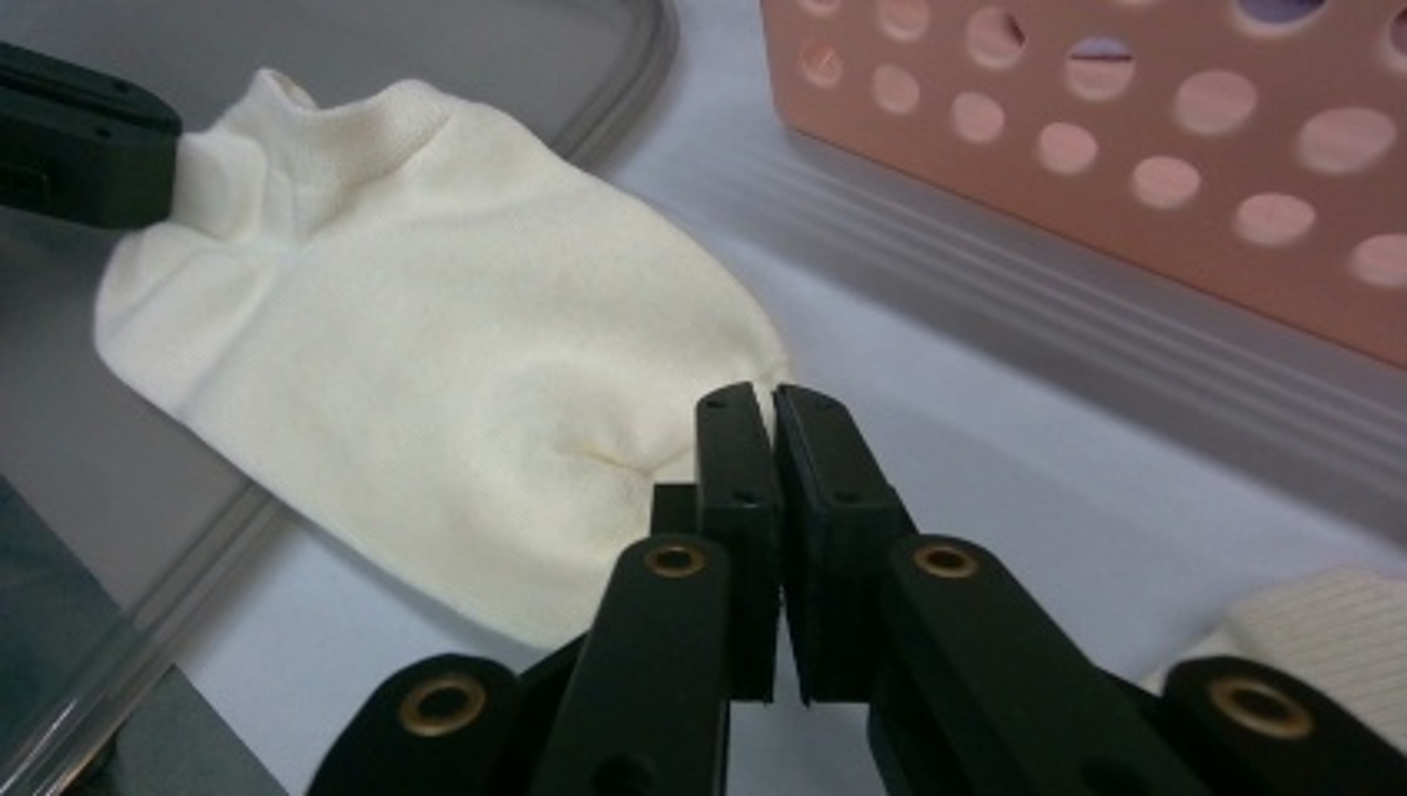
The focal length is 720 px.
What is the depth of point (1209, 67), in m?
0.090
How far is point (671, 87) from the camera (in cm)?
16.4
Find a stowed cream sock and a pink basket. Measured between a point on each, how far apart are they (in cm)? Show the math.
Stowed cream sock: pixel (416, 320), depth: about 12.5 cm
Pink basket: pixel (1179, 127), depth: about 9.9 cm
Difference across the image: about 11.8 cm
Depth difference = 12.5 - 9.9 = 2.6 cm
Straight-line distance = sqrt(difference across the image^2 + depth difference^2) = sqrt(11.8^2 + 2.6^2) = 12.1 cm
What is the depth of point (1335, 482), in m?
0.108
